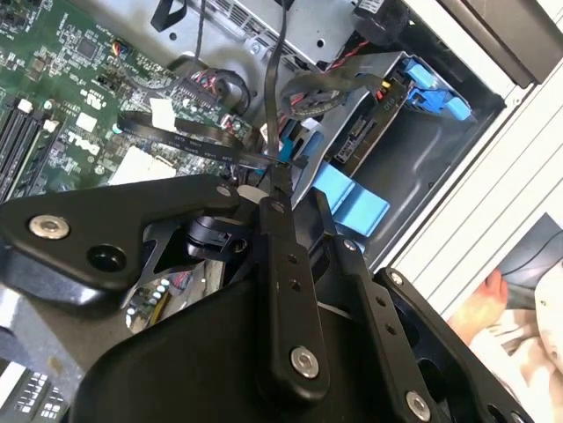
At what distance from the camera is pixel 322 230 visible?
0.410 ft

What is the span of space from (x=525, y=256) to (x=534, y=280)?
78 mm

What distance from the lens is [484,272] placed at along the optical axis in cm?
47.3

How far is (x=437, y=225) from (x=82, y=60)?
0.405 metres

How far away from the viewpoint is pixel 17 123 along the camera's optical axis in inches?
10.59

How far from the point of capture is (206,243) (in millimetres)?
105

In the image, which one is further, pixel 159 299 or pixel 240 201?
pixel 159 299

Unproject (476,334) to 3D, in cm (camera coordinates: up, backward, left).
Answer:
(-21.2, -59.3, -33.6)

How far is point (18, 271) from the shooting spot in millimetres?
62

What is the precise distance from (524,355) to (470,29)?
26.49 inches

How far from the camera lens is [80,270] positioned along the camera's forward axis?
0.062 metres

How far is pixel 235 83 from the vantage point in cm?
29.5

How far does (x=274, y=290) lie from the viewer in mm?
79

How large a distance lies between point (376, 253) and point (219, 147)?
5.13 inches

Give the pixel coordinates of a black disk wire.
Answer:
[189, 141]

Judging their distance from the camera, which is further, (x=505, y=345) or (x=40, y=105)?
(x=505, y=345)

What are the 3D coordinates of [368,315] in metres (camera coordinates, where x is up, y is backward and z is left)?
(-0.025, -0.085, -0.021)

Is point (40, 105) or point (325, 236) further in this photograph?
point (40, 105)
